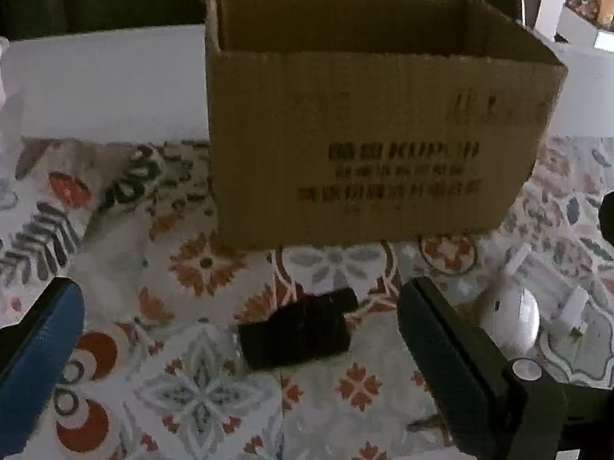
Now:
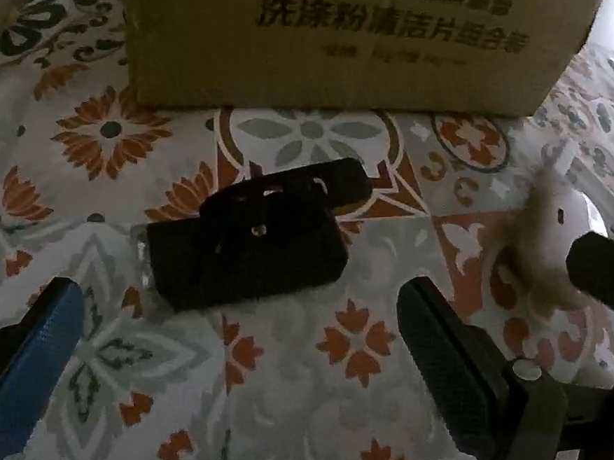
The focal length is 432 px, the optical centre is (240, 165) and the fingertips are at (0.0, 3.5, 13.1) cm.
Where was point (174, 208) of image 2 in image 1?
[251, 314]
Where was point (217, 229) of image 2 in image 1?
[277, 327]
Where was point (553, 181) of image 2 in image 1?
[503, 278]
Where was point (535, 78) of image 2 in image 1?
[492, 204]
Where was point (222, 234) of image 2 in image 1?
[279, 329]
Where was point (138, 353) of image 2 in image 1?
[232, 395]
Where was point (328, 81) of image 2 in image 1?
[345, 228]
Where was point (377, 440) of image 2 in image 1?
[369, 442]
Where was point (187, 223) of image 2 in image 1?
[259, 323]
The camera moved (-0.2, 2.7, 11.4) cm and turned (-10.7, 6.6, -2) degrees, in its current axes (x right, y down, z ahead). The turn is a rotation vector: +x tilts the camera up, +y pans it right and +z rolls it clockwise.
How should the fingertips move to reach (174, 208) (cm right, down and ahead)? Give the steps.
Same point in image 1: (251, 314)
Lens distortion: small
With the camera's turn undone = (251, 314) rotated by (10.7, -6.6, 2) degrees = (198, 228)
Disparity in x = 198 - 174 = 24 px
Pixels from centre = 198 - 240 = -42 px
Depth = (focal length * move right - pixels from centre * move ahead) / disparity = (432 * (-0.2) - (-42) * 11.4) / 24 = (-86.4 - (-478.8)) / 24 = 392.4 / 24 = 16.3 cm
Right of the camera = (x - centre x) * depth / focal length = (174 - 240) * 16.3 / 432 = -2.5 cm
Down from the camera = (y - centre y) * depth / focal length = (208 - 165) * 16.3 / 432 = 1.6 cm
Offset = (right, down, depth) - fingertips = (-2.5, 1.6, 16.3) - (0.0, 3.5, 13.1) = (-2.5, -1.9, 3.2) cm
Would the fingertips close on that exact spot? no
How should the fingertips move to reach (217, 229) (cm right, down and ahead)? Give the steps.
Same point in image 1: (277, 327)
Lens distortion: too large to triangulate
Depth by eye ≈ 12.9 cm
Right of the camera = (x - centre x) * depth / focal length = (217 - 240) * 12.9 / 432 = -0.7 cm
Down from the camera = (y - centre y) * depth / focal length = (229 - 165) * 12.9 / 432 = 1.9 cm
Offset = (right, down, depth) - fingertips = (-0.7, 1.9, 12.9) - (0.0, 3.5, 13.1) = (-0.7, -1.6, -0.2) cm
Would the fingertips close on that exact spot? maybe
